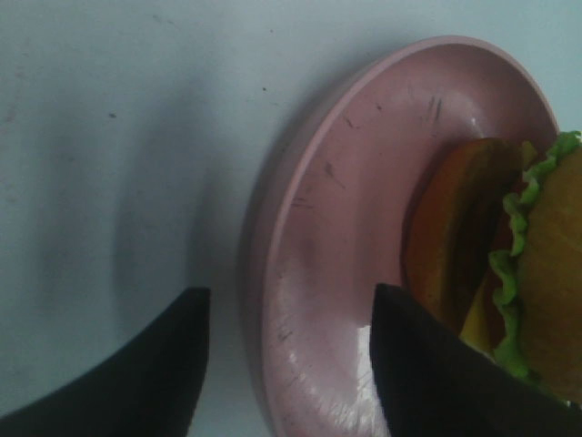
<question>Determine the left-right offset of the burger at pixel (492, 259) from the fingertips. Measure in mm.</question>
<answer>72 mm to the right or so.</answer>
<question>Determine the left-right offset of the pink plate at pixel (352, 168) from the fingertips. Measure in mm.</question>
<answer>26 mm to the right or so.</answer>
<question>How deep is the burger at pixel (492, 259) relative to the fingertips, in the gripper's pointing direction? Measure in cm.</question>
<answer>Looks like 4.1 cm.</answer>
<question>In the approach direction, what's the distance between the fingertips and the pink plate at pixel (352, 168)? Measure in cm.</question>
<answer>7.6 cm.</answer>
